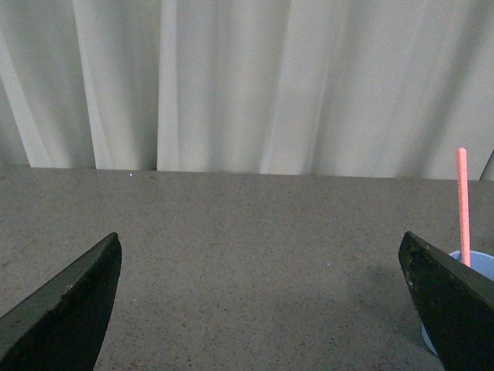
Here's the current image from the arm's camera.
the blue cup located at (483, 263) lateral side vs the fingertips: right
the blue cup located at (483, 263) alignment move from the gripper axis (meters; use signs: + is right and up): 0.258, -0.182
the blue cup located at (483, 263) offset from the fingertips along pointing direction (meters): 0.173
